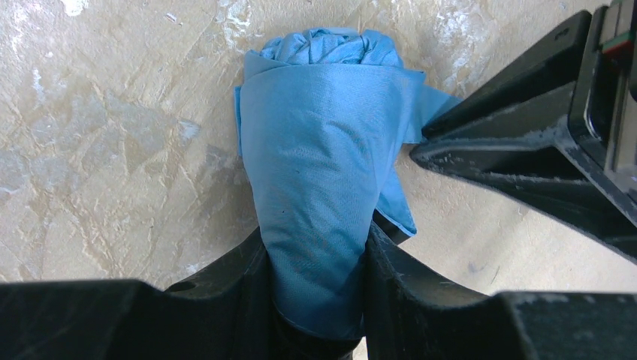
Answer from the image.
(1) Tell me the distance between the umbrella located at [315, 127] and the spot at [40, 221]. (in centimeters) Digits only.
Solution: 11.6
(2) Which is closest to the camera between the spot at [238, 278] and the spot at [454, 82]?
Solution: spot at [238, 278]
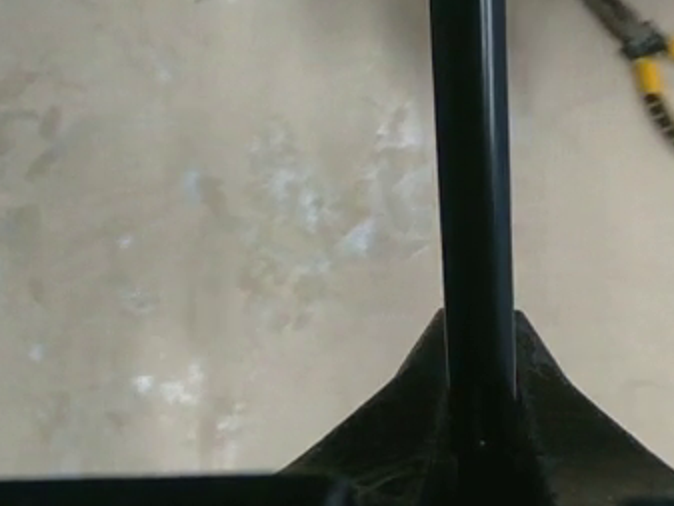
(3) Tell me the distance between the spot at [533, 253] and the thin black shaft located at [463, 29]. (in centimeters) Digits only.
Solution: 48.1
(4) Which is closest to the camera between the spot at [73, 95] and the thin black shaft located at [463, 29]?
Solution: thin black shaft located at [463, 29]
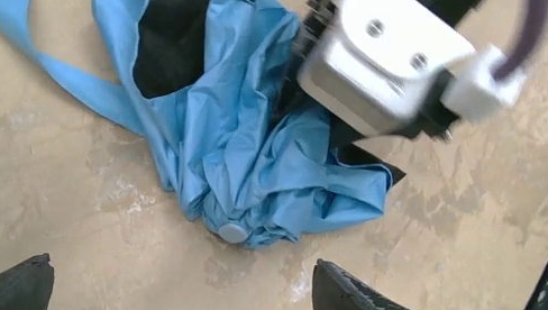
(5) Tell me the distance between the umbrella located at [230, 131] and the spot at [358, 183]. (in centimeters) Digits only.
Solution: 9.5
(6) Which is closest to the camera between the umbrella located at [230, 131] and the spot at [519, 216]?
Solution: umbrella located at [230, 131]
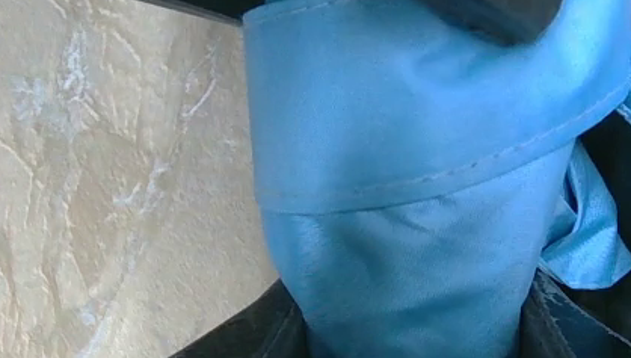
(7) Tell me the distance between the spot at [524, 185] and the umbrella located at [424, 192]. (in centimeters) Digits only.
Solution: 1.5
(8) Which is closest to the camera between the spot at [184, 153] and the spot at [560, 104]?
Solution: spot at [560, 104]
